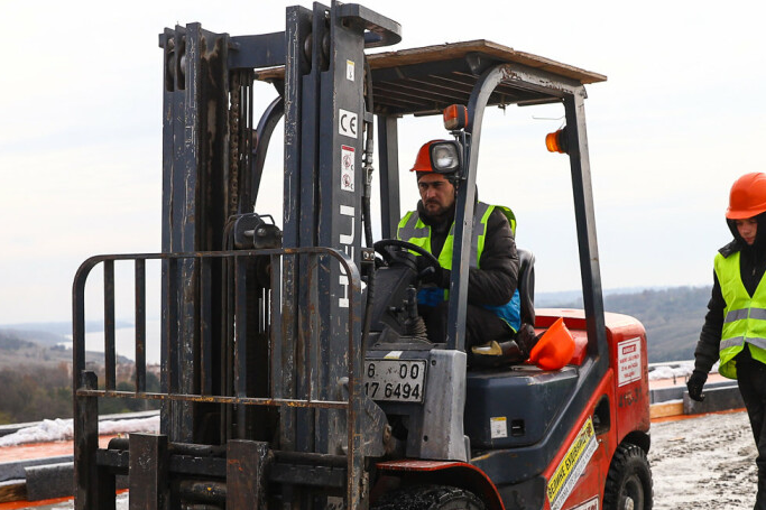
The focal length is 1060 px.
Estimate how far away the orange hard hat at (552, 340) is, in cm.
528.5
